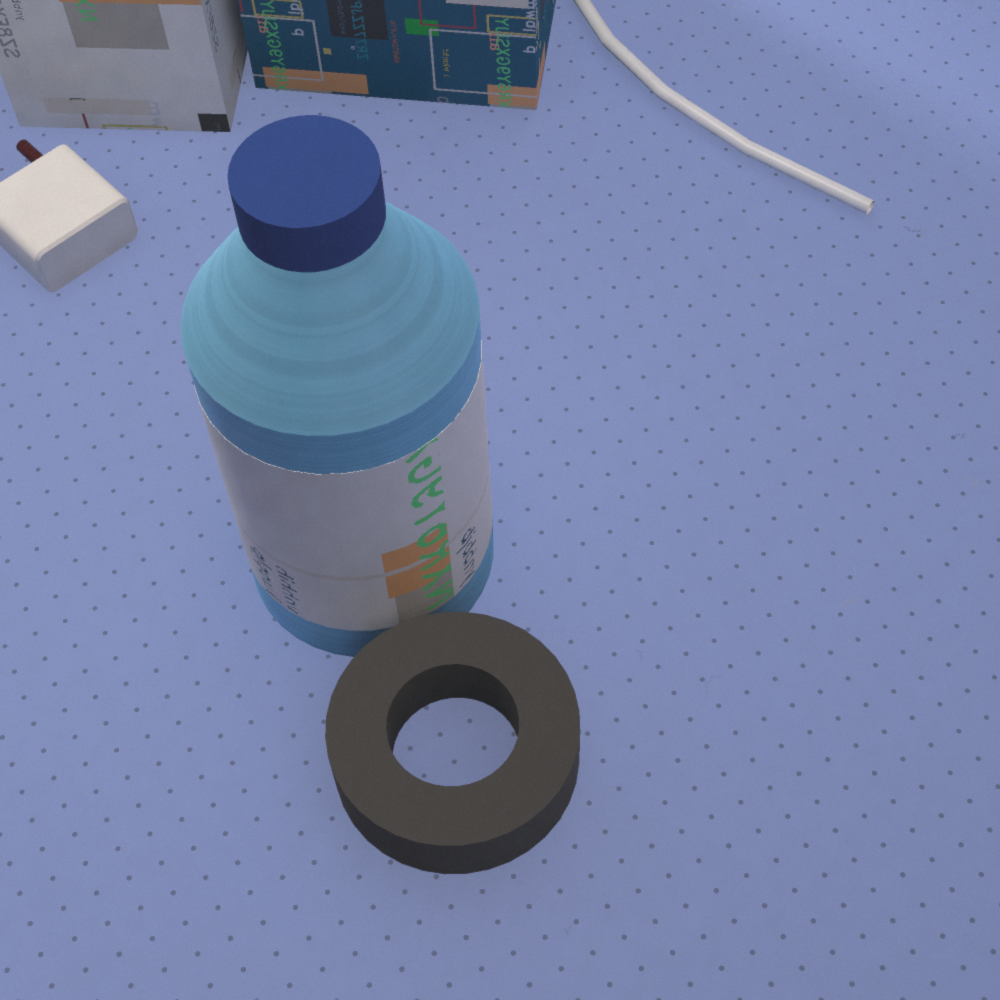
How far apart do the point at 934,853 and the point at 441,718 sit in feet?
0.408

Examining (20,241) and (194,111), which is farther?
(194,111)

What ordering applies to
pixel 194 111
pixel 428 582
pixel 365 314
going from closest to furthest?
pixel 365 314 → pixel 428 582 → pixel 194 111

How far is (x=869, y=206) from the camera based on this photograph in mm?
505

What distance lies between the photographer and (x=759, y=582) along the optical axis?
43.7 cm

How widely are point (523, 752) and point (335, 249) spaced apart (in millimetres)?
134

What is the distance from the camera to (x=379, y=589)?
0.399 m

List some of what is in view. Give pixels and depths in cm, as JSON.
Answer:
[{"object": "bottle", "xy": [342, 391], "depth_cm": 33.9}]

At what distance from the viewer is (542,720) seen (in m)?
0.396

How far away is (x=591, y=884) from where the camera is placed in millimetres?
394

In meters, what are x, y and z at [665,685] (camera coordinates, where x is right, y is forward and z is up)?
(0.042, 0.421, -0.047)

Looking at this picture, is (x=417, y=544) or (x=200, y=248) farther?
(x=200, y=248)

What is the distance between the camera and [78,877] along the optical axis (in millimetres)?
398

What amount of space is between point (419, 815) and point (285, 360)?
115mm

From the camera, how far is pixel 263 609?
0.436 metres

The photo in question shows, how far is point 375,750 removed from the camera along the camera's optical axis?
39.3 cm

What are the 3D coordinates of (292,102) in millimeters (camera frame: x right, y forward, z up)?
(-67, 537, 129)

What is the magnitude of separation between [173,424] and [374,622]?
99 millimetres
